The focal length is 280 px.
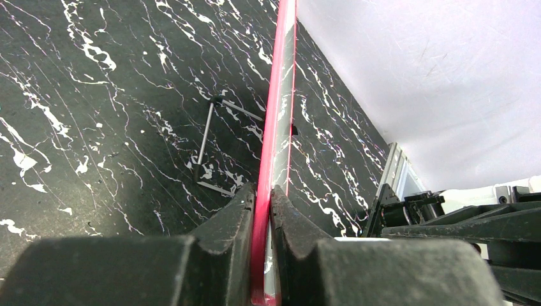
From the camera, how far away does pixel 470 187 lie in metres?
0.804

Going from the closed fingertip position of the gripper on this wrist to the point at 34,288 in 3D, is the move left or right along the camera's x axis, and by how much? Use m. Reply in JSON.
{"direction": "left", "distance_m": 0.024}

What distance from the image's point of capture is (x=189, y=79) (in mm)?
427

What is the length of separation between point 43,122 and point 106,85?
0.276 ft

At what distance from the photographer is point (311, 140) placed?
575mm

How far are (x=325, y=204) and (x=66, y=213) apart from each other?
409 millimetres

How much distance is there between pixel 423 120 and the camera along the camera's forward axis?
2.469 feet

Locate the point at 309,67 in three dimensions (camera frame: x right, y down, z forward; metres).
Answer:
(0.109, -0.218, 0.678)

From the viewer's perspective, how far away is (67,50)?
32.5 cm

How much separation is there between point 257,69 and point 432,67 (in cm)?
44.5

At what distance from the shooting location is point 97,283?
0.031 metres

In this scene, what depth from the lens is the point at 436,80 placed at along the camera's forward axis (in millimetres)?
679

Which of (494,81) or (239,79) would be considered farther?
(494,81)

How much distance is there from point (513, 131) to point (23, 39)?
3.116ft

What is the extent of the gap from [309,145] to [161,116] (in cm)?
30.0

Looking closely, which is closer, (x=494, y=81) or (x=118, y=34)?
(x=118, y=34)

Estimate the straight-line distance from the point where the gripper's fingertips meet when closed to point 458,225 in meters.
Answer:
0.116

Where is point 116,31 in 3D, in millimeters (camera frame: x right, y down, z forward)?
(-205, -171, 375)

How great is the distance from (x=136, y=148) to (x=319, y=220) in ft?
1.093

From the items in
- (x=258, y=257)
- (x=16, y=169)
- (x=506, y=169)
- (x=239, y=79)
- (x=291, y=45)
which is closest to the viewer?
(x=258, y=257)

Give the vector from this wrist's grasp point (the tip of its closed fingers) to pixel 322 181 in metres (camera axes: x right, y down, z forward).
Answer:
(0.116, 0.033, 0.403)

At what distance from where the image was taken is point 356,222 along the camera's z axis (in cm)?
57.8

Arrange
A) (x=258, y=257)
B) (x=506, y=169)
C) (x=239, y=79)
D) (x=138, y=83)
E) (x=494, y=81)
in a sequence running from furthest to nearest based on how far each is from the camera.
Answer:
(x=506, y=169), (x=494, y=81), (x=239, y=79), (x=138, y=83), (x=258, y=257)

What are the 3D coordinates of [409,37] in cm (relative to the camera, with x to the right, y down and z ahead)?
(34.6, -28.6, 65.7)

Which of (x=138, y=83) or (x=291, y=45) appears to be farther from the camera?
(x=138, y=83)

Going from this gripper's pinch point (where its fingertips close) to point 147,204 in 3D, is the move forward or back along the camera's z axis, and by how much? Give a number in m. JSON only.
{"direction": "forward", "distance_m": 0.174}

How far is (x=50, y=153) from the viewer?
27.9 cm
